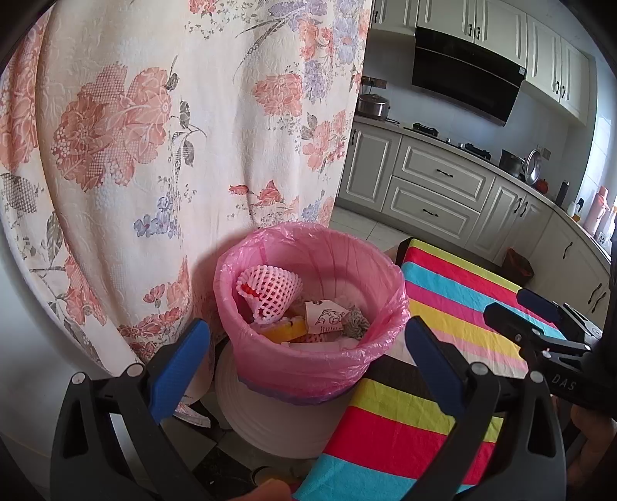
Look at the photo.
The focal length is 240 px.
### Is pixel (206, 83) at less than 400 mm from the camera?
Yes.

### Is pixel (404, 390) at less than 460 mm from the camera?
Yes.

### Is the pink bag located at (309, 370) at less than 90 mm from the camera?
No.

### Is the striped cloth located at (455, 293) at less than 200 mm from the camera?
No.

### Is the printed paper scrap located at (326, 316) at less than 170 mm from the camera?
No.

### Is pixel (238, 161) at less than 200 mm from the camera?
No.

